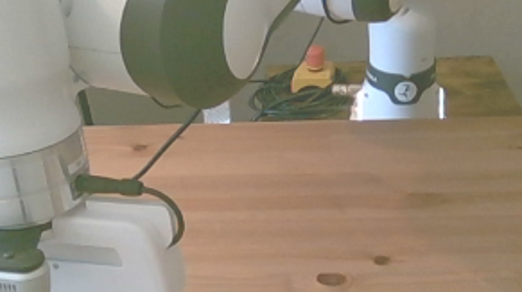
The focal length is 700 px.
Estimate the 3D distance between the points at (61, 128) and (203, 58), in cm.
9.7
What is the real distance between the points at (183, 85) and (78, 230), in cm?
11.6
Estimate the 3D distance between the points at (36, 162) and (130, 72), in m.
0.078
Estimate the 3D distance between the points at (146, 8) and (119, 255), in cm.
15.5
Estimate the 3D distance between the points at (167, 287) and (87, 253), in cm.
5.7
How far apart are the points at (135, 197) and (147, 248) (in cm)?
3.3
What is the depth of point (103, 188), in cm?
43.7
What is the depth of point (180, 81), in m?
0.416
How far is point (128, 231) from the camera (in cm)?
43.2
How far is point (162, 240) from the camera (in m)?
0.447
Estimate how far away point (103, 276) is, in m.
0.453
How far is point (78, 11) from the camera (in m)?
0.428
